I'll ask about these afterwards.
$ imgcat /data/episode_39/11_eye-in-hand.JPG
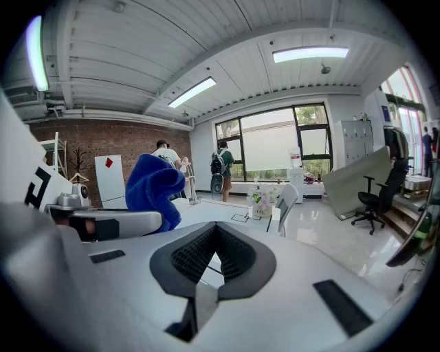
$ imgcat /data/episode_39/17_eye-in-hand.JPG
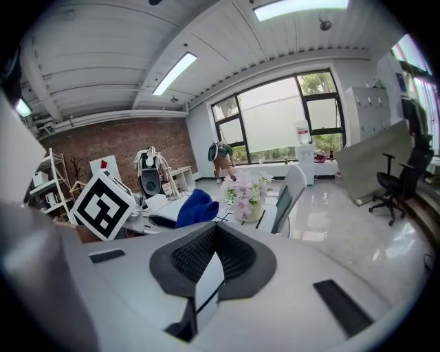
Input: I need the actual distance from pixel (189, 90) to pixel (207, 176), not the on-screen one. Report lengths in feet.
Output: 9.6 feet
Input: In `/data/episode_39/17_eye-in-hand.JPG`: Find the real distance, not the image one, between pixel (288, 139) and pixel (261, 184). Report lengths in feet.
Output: 8.9 feet
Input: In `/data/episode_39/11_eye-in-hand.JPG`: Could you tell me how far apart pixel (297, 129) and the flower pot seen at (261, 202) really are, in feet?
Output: 9.9 feet
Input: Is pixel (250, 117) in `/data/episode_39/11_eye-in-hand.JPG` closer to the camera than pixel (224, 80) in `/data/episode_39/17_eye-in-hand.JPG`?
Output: No
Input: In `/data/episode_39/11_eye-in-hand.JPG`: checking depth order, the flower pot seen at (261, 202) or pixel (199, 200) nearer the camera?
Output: The flower pot seen at (261, 202)
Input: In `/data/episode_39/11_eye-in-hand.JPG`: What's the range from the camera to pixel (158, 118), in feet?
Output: 8.3 feet
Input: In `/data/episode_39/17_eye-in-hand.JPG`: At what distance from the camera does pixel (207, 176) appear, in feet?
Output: 12.8 feet
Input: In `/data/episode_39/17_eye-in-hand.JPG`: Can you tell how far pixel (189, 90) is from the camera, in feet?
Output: 8.0 feet
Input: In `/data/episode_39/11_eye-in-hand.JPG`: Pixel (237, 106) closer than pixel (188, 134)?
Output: Yes
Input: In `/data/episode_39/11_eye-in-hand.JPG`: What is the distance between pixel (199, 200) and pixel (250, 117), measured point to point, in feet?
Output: 10.3 feet
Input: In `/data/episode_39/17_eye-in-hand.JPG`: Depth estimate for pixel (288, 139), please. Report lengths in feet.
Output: 7.6 feet
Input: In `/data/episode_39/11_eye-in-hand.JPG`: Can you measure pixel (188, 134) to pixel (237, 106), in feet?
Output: 7.1 feet
